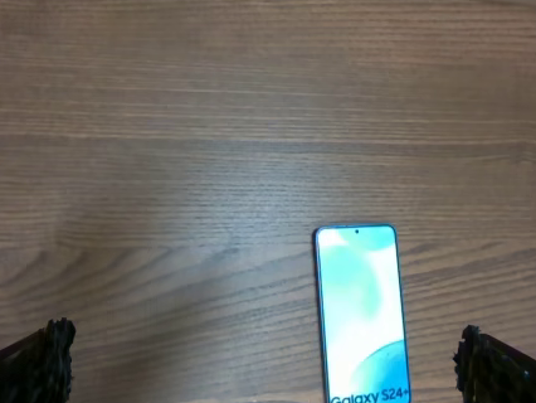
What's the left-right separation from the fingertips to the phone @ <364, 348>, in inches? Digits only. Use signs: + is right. +3.2
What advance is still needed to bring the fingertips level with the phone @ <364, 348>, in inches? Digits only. 7.3
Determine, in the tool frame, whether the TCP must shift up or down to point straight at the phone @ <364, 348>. down
